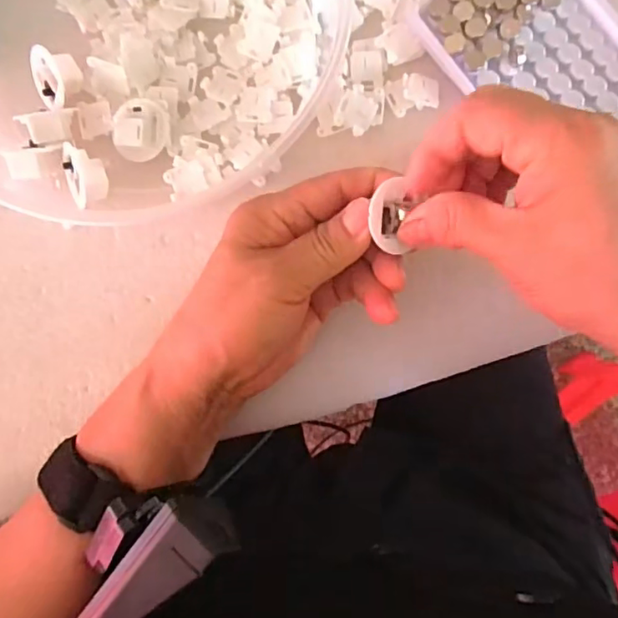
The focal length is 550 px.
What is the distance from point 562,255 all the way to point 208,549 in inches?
6.82

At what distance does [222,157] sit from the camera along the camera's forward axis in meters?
0.294

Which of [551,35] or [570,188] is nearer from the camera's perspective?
[570,188]

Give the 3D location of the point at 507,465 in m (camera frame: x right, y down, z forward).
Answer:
(0.161, 0.126, 0.444)

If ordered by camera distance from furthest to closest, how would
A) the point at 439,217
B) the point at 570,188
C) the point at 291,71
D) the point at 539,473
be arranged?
the point at 539,473 → the point at 291,71 → the point at 439,217 → the point at 570,188

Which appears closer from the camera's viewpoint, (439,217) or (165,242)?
(439,217)

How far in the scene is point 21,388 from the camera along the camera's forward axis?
0.951ft

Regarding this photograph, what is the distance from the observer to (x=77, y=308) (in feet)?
0.970

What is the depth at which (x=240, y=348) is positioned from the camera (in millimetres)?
236

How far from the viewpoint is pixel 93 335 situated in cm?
29.2

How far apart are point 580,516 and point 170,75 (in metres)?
0.417

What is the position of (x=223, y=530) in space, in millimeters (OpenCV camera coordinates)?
(-35, 92, 231)

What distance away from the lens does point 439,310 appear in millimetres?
294

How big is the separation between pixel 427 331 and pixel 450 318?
1.4cm

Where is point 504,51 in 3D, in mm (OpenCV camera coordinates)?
(106, -140, 295)

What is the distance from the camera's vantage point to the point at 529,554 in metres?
0.401

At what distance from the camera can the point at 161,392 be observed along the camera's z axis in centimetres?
24.3

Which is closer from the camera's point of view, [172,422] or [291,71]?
[172,422]

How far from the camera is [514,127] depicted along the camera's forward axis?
193 mm

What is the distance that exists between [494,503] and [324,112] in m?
0.321

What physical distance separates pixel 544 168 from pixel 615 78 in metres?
0.156

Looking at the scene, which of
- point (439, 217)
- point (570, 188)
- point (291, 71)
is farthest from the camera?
point (291, 71)

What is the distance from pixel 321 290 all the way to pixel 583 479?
30.7 centimetres
